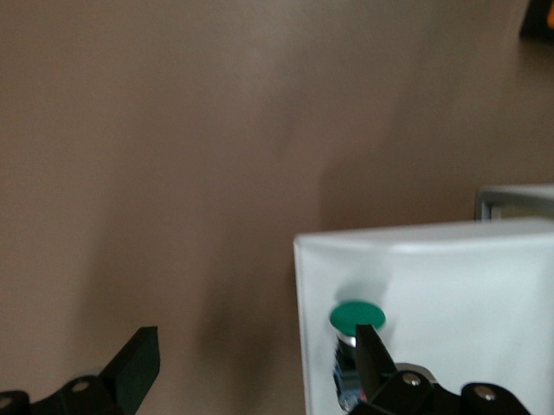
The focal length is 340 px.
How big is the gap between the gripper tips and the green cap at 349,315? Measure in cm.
8.0
